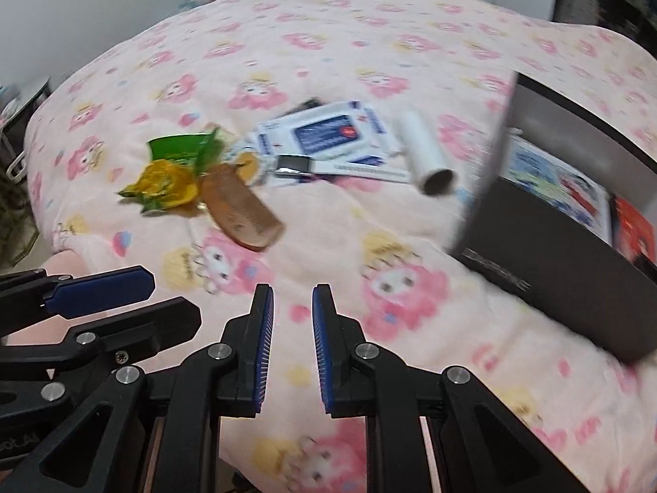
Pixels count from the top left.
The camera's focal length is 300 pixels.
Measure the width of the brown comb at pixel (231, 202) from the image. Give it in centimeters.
~4.9 cm
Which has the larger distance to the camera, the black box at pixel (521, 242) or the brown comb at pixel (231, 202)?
the brown comb
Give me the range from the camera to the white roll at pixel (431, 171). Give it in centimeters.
~27.7 cm
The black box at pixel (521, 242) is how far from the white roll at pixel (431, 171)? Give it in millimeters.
~118 mm
